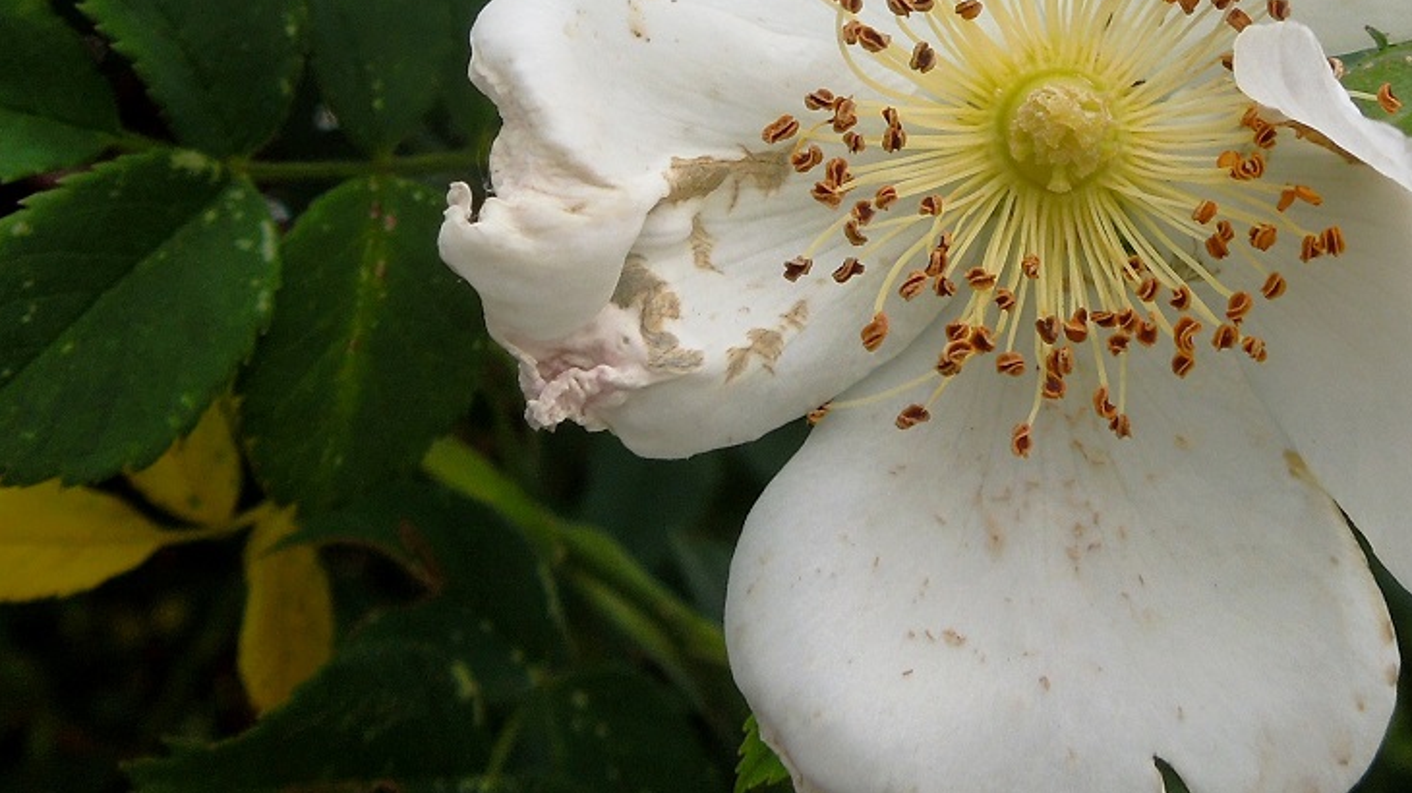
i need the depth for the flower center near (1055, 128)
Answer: About 92 mm.
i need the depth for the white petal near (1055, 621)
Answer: About 79 mm.
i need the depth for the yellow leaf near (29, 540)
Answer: About 101 mm.
